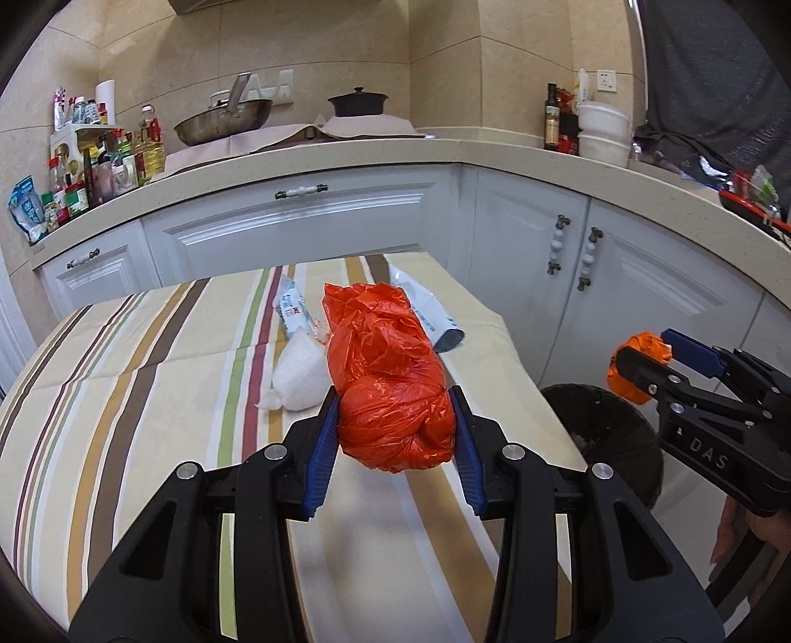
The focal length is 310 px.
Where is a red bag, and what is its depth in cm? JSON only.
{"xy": [391, 386], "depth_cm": 10.4}
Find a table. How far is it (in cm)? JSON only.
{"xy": [149, 395], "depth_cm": 21.3}
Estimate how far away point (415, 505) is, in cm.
15.3
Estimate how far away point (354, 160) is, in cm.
60.0
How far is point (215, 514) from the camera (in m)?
0.061
